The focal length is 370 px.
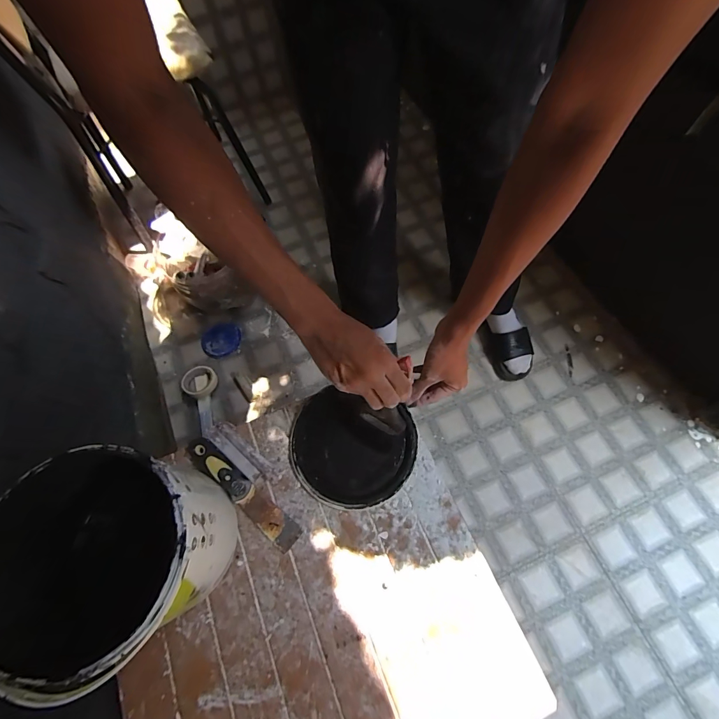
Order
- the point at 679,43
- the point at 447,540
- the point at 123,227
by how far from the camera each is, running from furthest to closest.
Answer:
the point at 123,227, the point at 447,540, the point at 679,43

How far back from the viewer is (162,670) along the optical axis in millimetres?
443

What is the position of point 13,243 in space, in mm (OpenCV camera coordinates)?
(-684, -229, 728)

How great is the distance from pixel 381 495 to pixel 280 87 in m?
1.897

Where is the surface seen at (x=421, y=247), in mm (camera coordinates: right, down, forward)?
(211, -381, 1241)

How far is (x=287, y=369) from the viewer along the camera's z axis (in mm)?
1101

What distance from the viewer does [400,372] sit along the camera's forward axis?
40.1cm

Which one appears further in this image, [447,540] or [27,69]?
[27,69]

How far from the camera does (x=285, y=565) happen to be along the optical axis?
0.486 m

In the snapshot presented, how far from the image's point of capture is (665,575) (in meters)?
0.875

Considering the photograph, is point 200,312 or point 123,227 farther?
point 123,227

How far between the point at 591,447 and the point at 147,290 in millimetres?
1421

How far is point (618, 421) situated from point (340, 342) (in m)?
0.957

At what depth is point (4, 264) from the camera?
2.246 feet

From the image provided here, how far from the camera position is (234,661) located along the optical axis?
44.8 centimetres

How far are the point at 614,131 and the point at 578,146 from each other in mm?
26

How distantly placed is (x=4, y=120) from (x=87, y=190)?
36.6cm

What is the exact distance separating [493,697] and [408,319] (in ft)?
2.880

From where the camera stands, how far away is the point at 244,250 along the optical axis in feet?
1.115

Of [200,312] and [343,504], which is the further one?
[200,312]

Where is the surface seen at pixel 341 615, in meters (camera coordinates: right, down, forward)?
(-0.023, 0.316, 0.463)

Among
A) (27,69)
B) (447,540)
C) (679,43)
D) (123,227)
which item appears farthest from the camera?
(123,227)

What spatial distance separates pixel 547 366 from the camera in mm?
1063
